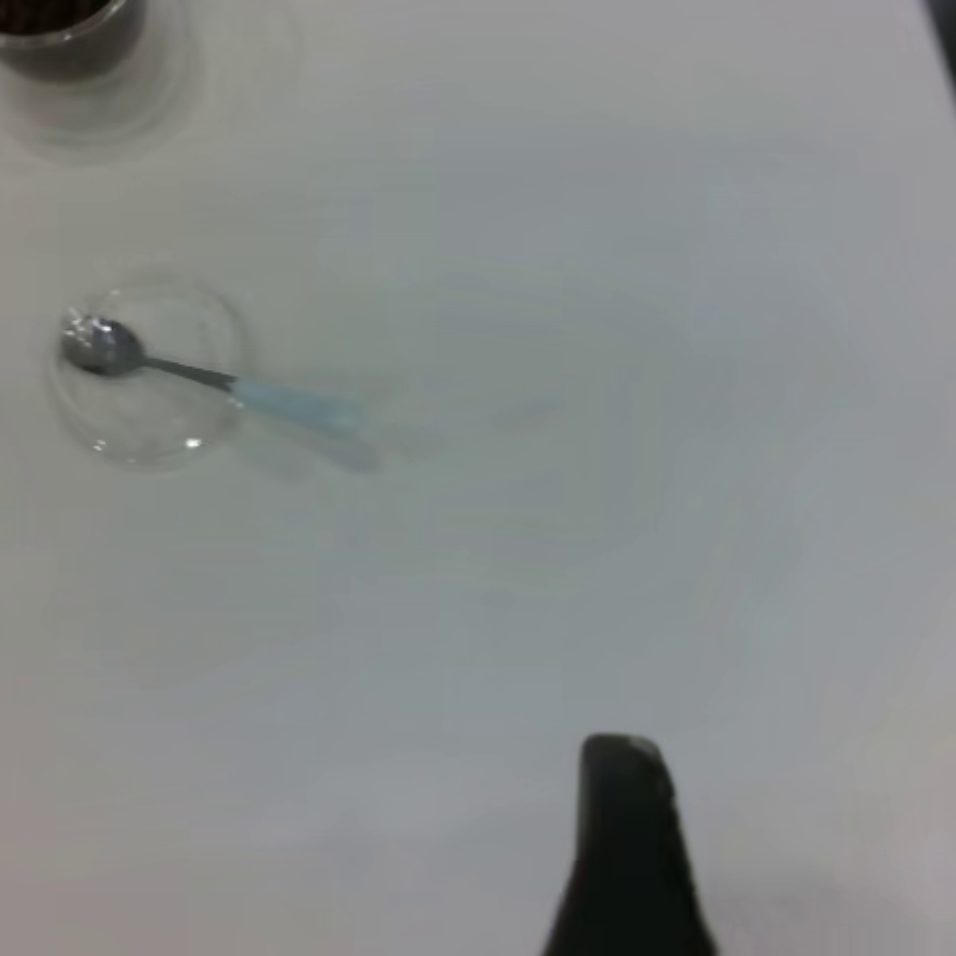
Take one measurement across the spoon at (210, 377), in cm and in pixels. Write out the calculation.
Actual span: about 13.3 cm
Endpoints: (62, 335), (361, 420)
Span in the image = sqrt((361 - 62)^2 + (420 - 335)^2) = 311 px
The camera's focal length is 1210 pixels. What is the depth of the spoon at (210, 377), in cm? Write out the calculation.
Distance = focal length * actual span / span in the image = 1210 * 13.3 / 311 = 51.7 cm
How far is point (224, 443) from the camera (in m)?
0.507
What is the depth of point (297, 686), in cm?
47.2
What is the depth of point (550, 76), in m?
0.557
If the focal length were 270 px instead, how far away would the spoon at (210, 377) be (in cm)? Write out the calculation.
Distance = focal length * actual span / span in the image = 270 * 13.3 / 311 = 11.5 cm
